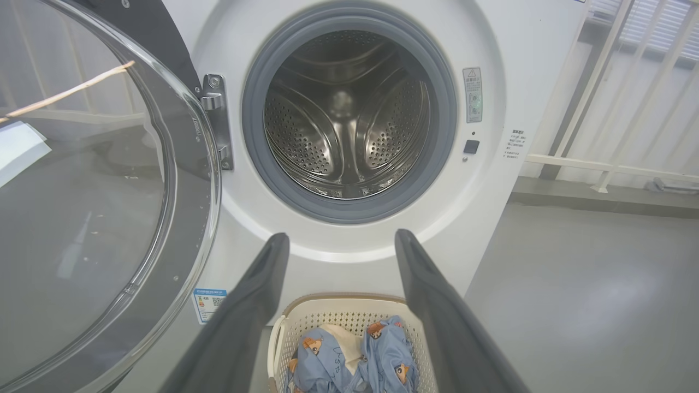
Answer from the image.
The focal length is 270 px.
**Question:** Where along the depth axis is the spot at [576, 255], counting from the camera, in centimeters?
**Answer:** 103.7 centimeters.

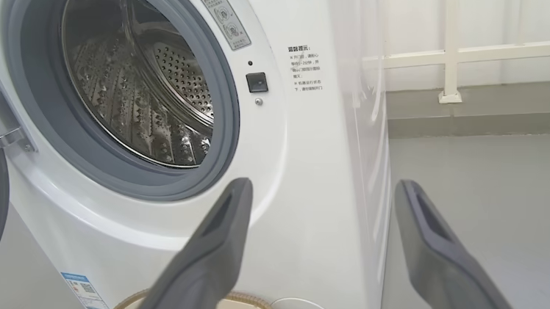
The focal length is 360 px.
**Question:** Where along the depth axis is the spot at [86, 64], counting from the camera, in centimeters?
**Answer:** 67.3 centimeters.

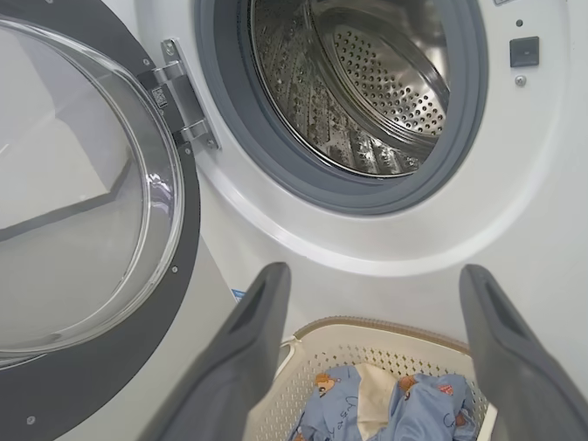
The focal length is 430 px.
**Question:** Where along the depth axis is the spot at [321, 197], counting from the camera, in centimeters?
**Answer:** 54.3 centimeters.

